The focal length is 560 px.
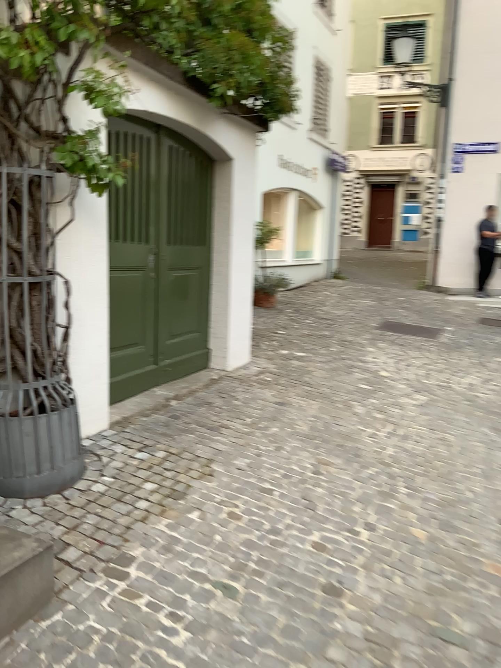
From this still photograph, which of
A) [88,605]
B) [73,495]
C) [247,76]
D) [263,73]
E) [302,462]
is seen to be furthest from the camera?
[263,73]

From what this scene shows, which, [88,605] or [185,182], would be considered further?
[185,182]

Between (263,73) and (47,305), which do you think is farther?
(263,73)

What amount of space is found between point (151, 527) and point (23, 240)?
4.69ft

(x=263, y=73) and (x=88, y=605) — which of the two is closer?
(x=88, y=605)

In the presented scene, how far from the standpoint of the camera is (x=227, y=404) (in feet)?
13.4

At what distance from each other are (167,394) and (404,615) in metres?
2.45

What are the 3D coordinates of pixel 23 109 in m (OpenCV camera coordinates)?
(-1.06, -1.03, 2.57)

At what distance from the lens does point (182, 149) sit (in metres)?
4.22

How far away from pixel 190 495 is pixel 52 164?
1.75 metres

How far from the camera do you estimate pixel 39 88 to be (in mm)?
2607

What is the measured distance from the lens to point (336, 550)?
2414mm

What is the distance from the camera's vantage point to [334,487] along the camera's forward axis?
2.96 meters

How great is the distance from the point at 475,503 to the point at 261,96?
10.7 feet

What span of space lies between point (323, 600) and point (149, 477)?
3.70 feet

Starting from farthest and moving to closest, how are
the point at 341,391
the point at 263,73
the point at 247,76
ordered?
the point at 341,391
the point at 263,73
the point at 247,76

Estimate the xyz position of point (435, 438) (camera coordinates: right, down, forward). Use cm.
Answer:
(128, 74, 387)

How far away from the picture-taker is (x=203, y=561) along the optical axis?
2.25m

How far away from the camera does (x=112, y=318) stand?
367 cm

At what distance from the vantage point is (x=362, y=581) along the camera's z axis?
7.32 feet

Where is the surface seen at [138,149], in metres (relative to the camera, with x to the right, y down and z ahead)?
(-0.76, -1.23, 3.73)

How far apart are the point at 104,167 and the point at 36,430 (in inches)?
50.1

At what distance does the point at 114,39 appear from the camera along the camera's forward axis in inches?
123
